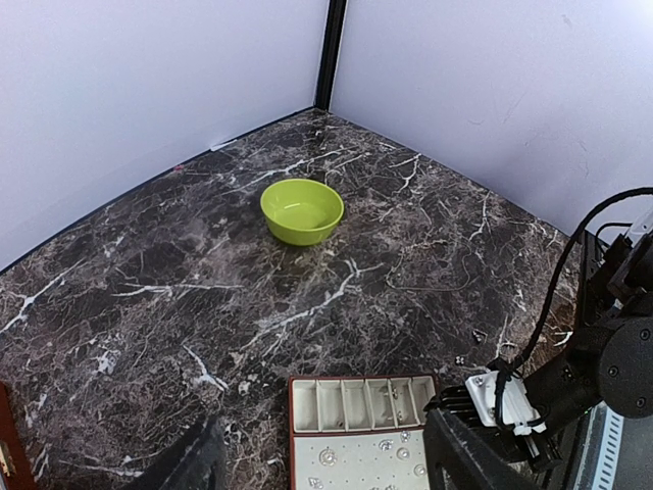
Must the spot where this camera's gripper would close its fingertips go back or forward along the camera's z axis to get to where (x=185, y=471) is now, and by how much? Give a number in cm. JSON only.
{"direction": "back", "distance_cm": 3.1}

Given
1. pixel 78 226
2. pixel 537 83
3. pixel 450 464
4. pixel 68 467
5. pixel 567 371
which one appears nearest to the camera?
pixel 450 464

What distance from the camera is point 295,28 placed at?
0.675 meters

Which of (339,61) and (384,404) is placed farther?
(339,61)

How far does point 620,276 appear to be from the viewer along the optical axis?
0.663ft

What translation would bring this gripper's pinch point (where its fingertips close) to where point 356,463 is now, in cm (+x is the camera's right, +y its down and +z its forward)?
(3.2, 14.1, 17.9)

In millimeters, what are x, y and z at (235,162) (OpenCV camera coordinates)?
(-153, -154, 621)

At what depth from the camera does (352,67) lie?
80.6 centimetres

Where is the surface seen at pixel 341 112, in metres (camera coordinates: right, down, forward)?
(0.063, -0.362, 0.903)

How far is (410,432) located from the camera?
29.7cm

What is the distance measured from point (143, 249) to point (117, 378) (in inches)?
7.53

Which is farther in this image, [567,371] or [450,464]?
[567,371]

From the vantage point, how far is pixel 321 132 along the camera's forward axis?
74.8 cm

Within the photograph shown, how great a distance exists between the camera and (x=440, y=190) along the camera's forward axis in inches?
25.30

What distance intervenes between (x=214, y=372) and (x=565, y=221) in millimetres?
768

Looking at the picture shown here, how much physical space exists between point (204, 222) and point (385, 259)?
0.268 m

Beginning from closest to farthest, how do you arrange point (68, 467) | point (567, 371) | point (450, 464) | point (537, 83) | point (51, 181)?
point (450, 464) < point (567, 371) < point (68, 467) < point (51, 181) < point (537, 83)

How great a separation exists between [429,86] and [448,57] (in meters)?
0.085

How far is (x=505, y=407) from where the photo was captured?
0.218m

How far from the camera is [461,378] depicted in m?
0.370

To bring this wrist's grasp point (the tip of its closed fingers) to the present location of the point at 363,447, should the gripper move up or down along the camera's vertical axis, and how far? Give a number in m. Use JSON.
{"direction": "down", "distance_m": 0.130}

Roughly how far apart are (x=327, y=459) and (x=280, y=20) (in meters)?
0.757

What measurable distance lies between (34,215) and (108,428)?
0.350m

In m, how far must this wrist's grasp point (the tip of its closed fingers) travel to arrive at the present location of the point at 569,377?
0.220

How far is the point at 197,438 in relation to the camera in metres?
0.076

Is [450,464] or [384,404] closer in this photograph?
[450,464]

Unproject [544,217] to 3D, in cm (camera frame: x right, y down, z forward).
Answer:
(52.2, -6.6, 69.2)
